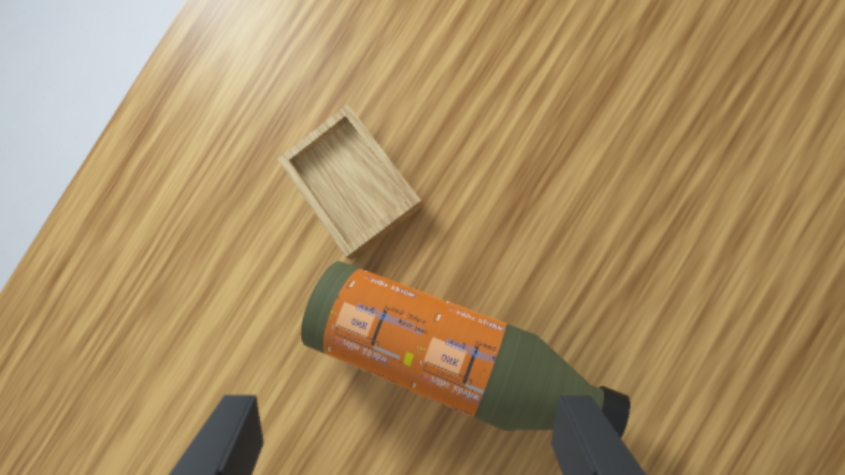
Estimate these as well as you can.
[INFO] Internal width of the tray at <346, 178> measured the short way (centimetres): 5.1 centimetres
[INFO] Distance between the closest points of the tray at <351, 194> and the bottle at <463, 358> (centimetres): 0.8 centimetres
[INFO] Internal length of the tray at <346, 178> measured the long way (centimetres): 7.6 centimetres
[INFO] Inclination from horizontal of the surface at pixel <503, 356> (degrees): 24°
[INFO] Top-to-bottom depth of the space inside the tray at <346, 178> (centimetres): 0.8 centimetres
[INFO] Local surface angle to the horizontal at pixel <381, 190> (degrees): 0°
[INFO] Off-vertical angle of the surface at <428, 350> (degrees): 89°
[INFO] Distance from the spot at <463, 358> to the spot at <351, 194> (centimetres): 14.2 centimetres
